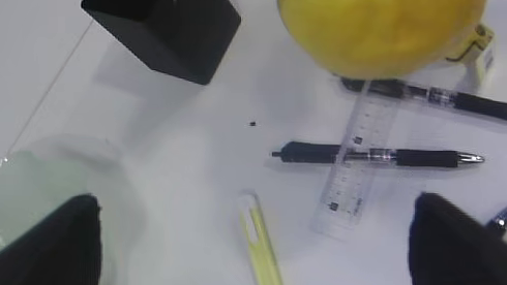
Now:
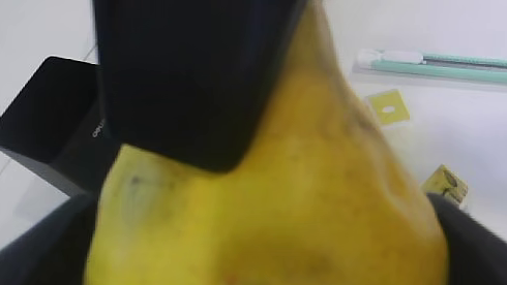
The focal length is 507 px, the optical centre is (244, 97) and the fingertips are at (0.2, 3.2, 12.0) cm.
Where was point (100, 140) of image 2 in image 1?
[180, 3]
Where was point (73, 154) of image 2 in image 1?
[158, 16]
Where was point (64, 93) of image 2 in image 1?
out of view
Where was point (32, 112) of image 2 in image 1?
out of view
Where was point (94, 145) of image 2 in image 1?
[175, 8]
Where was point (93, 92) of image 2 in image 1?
out of view
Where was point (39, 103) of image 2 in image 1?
out of view
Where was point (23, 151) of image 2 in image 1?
[116, 13]
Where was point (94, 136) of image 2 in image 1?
[174, 1]
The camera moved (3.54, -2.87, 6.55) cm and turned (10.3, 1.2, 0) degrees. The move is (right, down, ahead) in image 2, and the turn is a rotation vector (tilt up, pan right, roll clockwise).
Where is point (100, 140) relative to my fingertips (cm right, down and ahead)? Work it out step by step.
In image 1: (180, 3)
Lens distortion: small
With the camera's turn undone = (180, 3) rotated by (-10.3, -1.2, 0) degrees = (170, 95)
Parallax in x = 170 - 100 = 70 px
Pixels from centre = 170 - 244 = -74 px
Depth = (focal length * move right - pixels from centre * move ahead) / parallax = (507 * 3.54 - (-74) * 6.55) / 70 = (1794.78 - (-484.7)) / 70 = 2279.48 / 70 = 32.6 cm
Right of the camera = (x - centre x) * depth / focal length = (100 - 244) * 32.6 / 507 = -9.3 cm
Down from the camera = (y - centre y) * depth / focal length = (140 - 97) * 32.6 / 507 = 2.8 cm
From the fingertips = (right, down, depth) - fingertips = (-9.3, 2.8, 32.6) - (0.2, 3.2, 12.0) = (-9.5, -0.4, 20.6) cm
Between the fingers? no
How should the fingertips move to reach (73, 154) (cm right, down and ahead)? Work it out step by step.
In image 1: (158, 16)
Lens distortion: small
With the camera's turn undone = (158, 16) rotated by (-10.3, -1.2, 0) degrees = (148, 108)
Parallax in x = 148 - 73 = 75 px
Pixels from centre = 148 - 244 = -96 px
Depth = (focal length * move right - pixels from centre * move ahead) / parallax = (507 * 3.54 - (-96) * 6.55) / 75 = (1794.78 - (-628.8)) / 75 = 2423.58 / 75 = 32.3 cm
Right of the camera = (x - centre x) * depth / focal length = (73 - 244) * 32.3 / 507 = -10.9 cm
Down from the camera = (y - centre y) * depth / focal length = (154 - 97) * 32.3 / 507 = 3.6 cm
From the fingertips = (right, down, depth) - fingertips = (-10.9, 3.6, 32.3) - (0.2, 3.2, 12.0) = (-11.1, 0.4, 20.3) cm
Between the fingers? no
